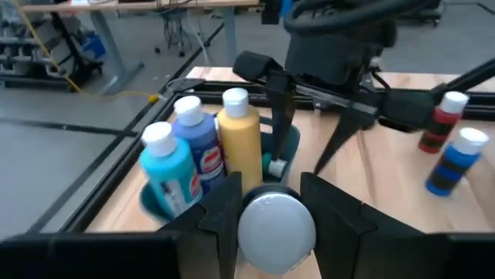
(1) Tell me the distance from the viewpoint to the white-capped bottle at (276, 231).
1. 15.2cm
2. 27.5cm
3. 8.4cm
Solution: 3. 8.4cm
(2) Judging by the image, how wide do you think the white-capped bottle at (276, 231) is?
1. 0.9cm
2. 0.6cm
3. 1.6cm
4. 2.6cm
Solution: 4. 2.6cm
